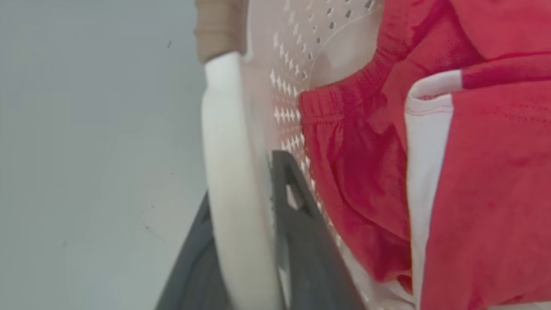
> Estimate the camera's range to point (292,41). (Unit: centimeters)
approx. 15.1 centimeters
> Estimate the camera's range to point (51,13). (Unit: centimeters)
approx. 22.0 centimeters
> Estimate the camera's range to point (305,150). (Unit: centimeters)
approx. 18.3 centimeters
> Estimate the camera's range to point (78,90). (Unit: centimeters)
approx. 22.8 centimeters
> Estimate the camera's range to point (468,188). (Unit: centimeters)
approx. 16.2 centimeters
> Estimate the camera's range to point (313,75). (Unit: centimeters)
approx. 19.8 centimeters
